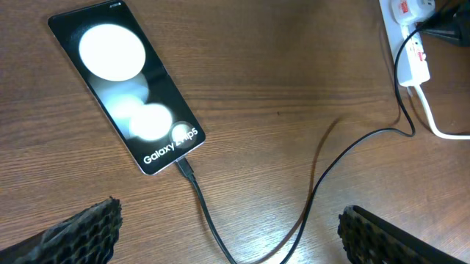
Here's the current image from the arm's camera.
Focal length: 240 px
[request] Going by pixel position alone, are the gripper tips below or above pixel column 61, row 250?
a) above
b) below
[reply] a
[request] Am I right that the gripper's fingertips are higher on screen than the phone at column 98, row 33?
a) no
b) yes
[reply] a
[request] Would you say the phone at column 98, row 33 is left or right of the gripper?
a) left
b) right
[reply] a
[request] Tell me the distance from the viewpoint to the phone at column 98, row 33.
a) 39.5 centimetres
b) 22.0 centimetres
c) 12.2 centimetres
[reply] b
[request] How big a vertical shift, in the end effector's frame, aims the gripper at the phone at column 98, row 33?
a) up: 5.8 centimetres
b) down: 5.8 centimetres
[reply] a
